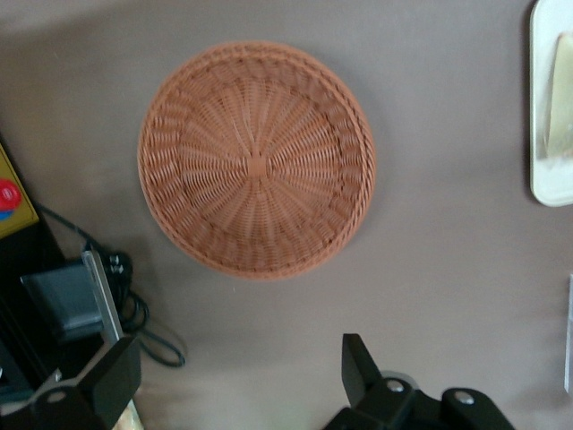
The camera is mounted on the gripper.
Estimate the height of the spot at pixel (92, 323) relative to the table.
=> About 5 cm
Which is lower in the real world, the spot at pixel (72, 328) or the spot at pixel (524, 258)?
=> The spot at pixel (524, 258)
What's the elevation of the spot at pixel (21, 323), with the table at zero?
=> About 12 cm
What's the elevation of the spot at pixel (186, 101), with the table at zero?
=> About 3 cm
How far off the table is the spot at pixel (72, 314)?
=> About 6 cm
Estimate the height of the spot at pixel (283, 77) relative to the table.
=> About 3 cm
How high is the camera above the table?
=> About 47 cm
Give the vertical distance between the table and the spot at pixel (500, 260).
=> About 0 cm
